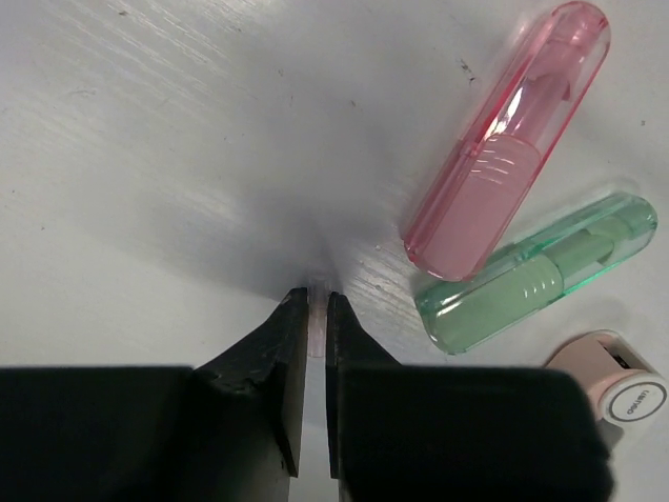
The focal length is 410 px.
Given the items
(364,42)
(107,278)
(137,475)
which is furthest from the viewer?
(107,278)

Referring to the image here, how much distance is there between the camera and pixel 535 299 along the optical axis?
5.61 inches

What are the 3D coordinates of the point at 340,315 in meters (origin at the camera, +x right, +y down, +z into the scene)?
(0.002, 0.018, 0.115)

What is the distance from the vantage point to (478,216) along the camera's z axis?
4.99 inches

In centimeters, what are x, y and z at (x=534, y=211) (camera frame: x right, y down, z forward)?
(6.8, -1.4, 14.1)

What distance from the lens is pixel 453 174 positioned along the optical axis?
0.125 meters

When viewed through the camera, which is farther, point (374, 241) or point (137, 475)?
point (374, 241)

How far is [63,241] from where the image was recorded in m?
0.132

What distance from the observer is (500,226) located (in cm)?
13.0

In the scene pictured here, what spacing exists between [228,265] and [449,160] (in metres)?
0.080

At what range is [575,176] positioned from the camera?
13.6cm

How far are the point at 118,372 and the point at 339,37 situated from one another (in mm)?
105

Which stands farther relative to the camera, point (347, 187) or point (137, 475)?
point (347, 187)

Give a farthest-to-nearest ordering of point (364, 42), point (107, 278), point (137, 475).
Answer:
point (107, 278) > point (364, 42) > point (137, 475)

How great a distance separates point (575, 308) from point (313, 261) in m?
0.106

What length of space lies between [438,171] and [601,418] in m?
0.117

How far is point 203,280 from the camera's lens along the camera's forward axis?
14.3 centimetres

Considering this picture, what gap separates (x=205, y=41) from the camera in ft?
0.360

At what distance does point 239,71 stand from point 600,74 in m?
0.105

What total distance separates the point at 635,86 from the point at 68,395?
15.7cm

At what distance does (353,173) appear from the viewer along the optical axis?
130 mm

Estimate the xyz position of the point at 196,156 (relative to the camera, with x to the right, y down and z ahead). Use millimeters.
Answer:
(-41, -28, 123)
